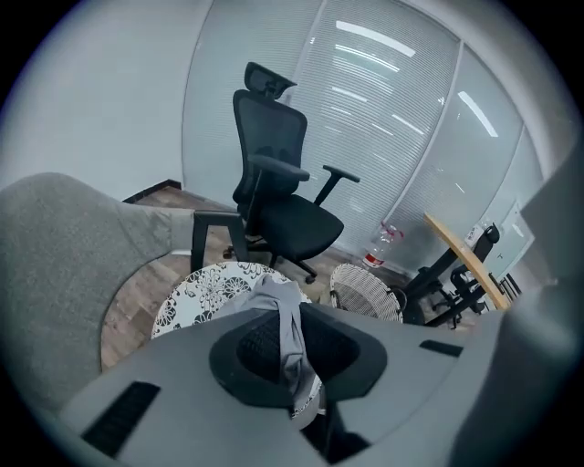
Is the distance from the camera to point (203, 199) smaller than the distance from the camera to point (236, 293)?
No.
How much further from the lens than point (218, 234) is point (220, 207)?
Estimated 30 cm.
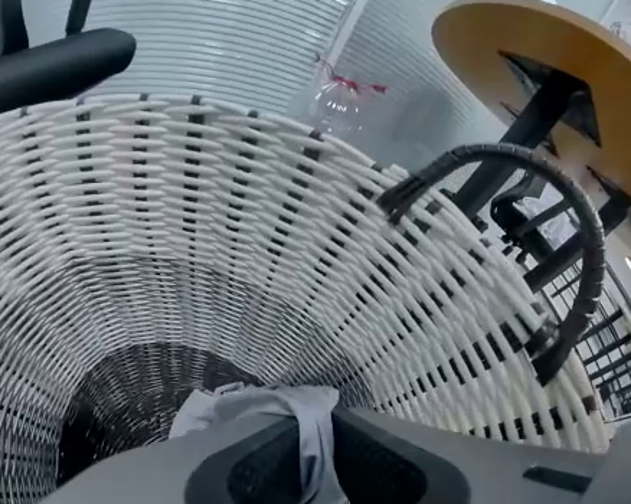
Is the distance from the camera to point (332, 232) smaller than the distance from the camera to point (435, 248)?
No.
How much further from the lens than the basket at (149, 218) is point (248, 323)?
Estimated 6 cm.
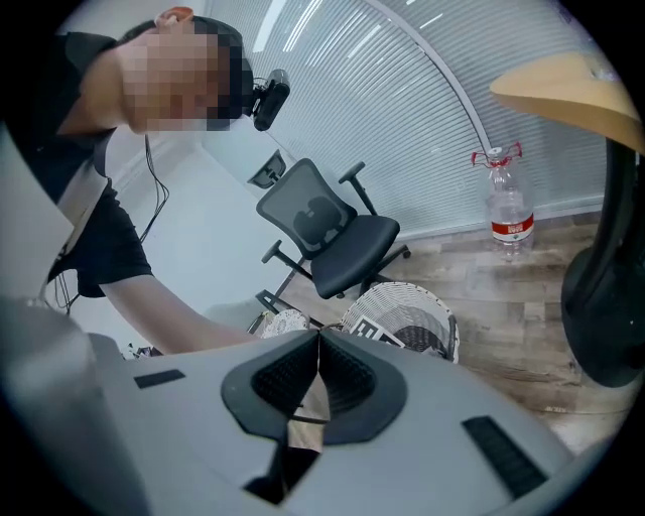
Is the distance from the camera to point (244, 142) smaller than the distance from the camera to point (191, 246)?
Yes.
How much further from the lens than point (250, 160) is point (185, 196)?
Estimated 27 cm.
